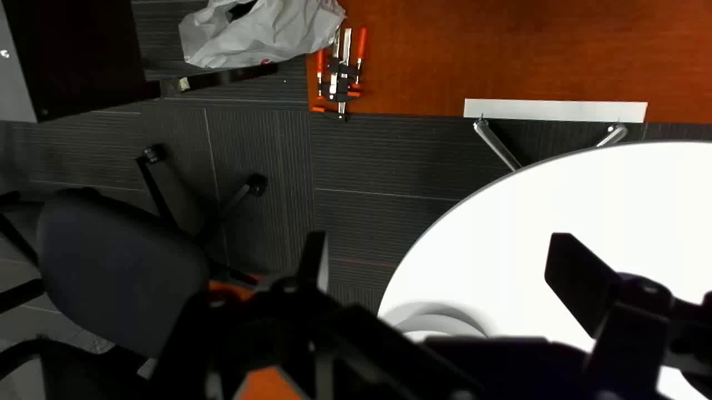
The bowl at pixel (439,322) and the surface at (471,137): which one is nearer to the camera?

the bowl at pixel (439,322)

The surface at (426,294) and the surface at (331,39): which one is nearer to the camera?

the surface at (426,294)

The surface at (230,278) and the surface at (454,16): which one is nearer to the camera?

the surface at (454,16)

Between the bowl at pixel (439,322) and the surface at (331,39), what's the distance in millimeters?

about 868 millimeters

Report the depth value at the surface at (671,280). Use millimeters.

about 419 millimeters

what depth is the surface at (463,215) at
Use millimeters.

about 445 millimeters

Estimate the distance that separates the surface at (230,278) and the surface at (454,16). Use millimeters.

about 1054 millimeters

